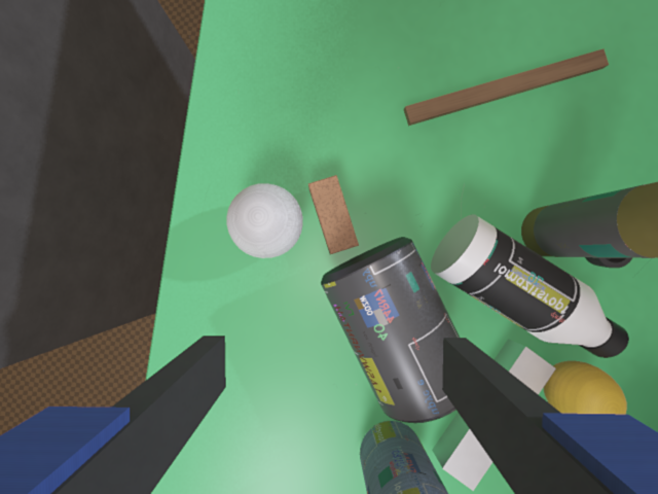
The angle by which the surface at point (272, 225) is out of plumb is 66 deg.
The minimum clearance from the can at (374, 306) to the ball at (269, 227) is 3.2 cm.
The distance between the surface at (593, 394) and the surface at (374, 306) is 18.1 cm.
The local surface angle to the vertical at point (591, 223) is 0 deg.
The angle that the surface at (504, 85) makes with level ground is 0 deg.
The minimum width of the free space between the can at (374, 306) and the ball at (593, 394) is 7.8 cm.
